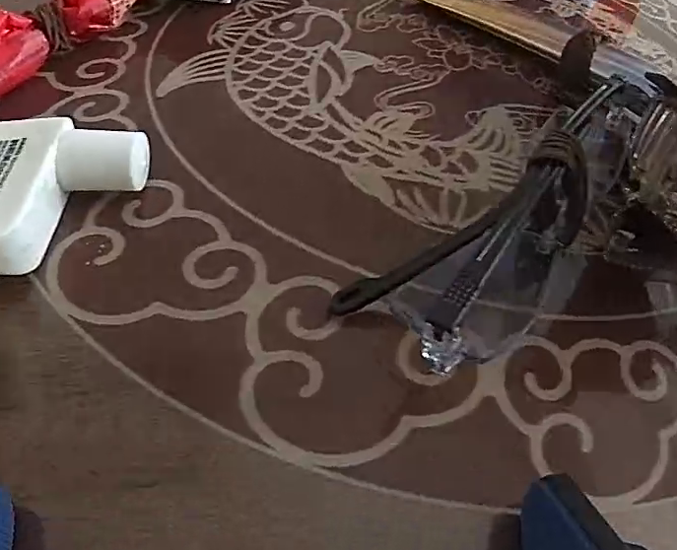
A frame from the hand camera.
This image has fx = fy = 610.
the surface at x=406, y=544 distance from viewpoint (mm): 110
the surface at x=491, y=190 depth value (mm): 174
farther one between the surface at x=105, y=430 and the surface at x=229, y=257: surface at x=229, y=257
